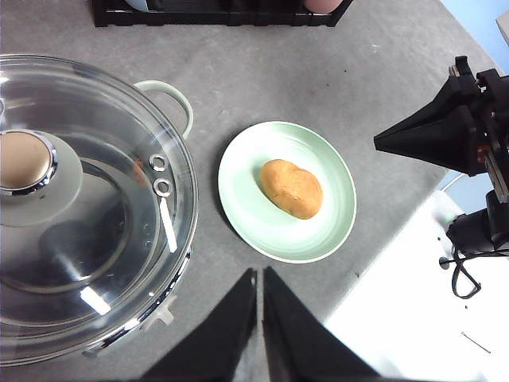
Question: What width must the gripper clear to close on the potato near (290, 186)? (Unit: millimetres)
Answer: Approximately 60 mm.

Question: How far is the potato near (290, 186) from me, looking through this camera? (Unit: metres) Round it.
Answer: Close to 0.47 m.

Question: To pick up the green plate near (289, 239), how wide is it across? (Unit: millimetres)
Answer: Best guess: 207 mm.

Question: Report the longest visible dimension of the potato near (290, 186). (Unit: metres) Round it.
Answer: It measures roughly 0.09 m.

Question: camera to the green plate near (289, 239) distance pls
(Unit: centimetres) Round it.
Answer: It's roughly 49 cm from the lens.

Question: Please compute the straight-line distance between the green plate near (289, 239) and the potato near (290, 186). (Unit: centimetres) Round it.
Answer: roughly 7 cm

